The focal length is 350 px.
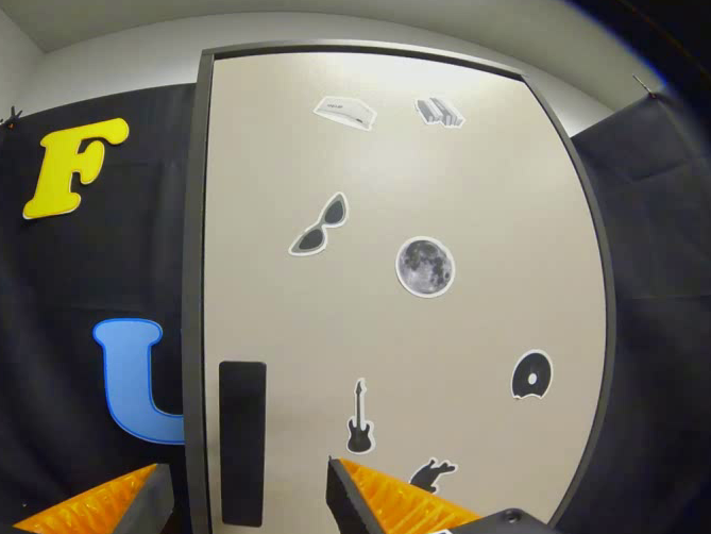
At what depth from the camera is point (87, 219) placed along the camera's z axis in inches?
23.83

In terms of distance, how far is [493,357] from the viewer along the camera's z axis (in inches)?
9.61

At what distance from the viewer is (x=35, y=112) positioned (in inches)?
26.01

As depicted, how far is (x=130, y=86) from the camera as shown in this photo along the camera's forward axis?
747 millimetres

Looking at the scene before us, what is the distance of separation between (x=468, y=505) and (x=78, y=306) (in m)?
0.779

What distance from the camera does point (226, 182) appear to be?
0.253 meters

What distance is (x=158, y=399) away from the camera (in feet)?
1.836

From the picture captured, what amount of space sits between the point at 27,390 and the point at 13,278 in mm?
318

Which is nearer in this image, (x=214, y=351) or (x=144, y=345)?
(x=214, y=351)

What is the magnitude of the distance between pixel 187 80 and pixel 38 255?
26.96 inches

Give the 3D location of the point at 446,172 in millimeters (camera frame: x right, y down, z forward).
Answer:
(79, -89, 273)

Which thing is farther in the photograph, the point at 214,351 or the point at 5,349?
the point at 5,349

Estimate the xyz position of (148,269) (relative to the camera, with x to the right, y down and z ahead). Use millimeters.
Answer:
(-413, -4, 616)

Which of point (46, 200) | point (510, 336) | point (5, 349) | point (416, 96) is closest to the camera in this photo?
point (510, 336)

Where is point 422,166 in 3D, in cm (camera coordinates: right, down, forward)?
(5.9, -9.3, 27.2)

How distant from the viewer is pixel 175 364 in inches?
23.04

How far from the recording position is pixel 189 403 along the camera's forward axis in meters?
0.208

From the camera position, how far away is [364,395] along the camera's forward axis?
0.228 m

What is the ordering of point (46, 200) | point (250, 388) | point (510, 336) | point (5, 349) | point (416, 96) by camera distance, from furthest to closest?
point (46, 200)
point (5, 349)
point (416, 96)
point (510, 336)
point (250, 388)

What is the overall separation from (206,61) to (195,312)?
0.302 metres

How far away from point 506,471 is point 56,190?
3.307 ft

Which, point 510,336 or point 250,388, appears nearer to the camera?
point 250,388

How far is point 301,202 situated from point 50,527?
260 mm
